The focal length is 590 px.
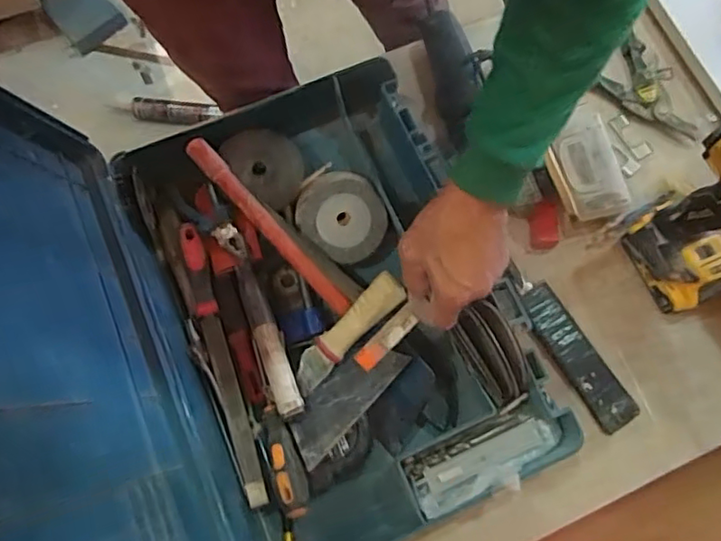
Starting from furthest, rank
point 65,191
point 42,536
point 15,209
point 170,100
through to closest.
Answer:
point 170,100 > point 65,191 > point 15,209 > point 42,536

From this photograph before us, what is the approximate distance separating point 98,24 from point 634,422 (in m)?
1.481

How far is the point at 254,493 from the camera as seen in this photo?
1.954 ft

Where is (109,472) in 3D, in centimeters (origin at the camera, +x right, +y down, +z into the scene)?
(-19.4, 15.7, 47.1)

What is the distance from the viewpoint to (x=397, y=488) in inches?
24.33

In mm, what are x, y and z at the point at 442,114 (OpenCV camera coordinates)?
(101, -191, 713)

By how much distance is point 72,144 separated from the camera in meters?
0.623

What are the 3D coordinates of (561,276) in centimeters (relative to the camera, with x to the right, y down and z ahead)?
(23.6, 0.7, 67.6)

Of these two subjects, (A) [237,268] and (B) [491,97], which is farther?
(A) [237,268]

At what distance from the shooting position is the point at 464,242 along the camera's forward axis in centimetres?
47.2

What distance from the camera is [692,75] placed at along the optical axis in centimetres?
71.9

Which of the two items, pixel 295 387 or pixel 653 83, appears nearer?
pixel 295 387

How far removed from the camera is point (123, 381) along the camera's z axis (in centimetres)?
52.9

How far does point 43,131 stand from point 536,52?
0.473m

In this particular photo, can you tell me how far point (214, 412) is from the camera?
2.050ft

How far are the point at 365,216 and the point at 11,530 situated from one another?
17.18 inches

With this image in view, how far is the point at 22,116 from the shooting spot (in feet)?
1.882

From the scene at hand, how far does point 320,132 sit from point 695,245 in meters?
0.453

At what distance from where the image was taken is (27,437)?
42.1cm

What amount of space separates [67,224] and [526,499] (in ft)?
1.753

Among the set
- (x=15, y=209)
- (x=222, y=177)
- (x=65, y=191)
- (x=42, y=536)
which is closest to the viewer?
(x=42, y=536)

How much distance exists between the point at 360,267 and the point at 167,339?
21.4 centimetres

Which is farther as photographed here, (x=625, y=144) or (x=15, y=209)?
(x=625, y=144)
